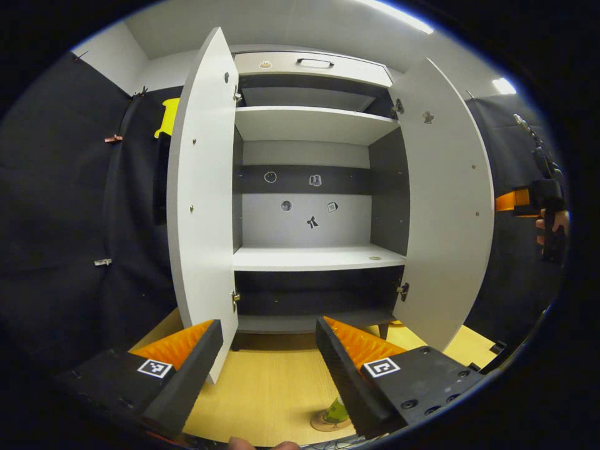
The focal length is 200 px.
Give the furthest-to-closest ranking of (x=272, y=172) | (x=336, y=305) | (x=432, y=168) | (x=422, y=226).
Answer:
1. (x=272, y=172)
2. (x=336, y=305)
3. (x=422, y=226)
4. (x=432, y=168)

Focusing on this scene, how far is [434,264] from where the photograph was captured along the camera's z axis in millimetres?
377

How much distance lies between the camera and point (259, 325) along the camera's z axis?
1.522 feet

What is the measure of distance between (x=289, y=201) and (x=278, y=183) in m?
0.084

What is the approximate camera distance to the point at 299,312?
551mm

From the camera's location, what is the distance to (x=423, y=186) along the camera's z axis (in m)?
0.421

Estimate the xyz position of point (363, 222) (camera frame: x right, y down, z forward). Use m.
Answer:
(0.250, -0.010, 0.758)

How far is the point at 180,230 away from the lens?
18.6cm

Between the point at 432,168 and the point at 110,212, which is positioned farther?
the point at 110,212

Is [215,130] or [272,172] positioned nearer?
[215,130]

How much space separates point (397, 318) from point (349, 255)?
0.267 meters

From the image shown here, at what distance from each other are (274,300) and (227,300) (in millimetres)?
290

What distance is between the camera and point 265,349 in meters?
0.507

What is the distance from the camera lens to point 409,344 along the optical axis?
18.92 inches

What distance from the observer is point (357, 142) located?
27.46 inches

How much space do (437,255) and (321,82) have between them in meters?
0.626

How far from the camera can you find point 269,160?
692 millimetres

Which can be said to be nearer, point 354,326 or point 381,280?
point 354,326

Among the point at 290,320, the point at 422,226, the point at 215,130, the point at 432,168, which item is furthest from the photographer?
the point at 290,320

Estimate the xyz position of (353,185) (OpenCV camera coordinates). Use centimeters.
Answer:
(20.9, -17.1, 73.8)

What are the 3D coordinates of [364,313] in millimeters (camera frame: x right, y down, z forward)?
(208, 304, 542)

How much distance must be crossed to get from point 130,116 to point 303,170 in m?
1.024

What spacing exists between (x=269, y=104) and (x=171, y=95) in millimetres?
682
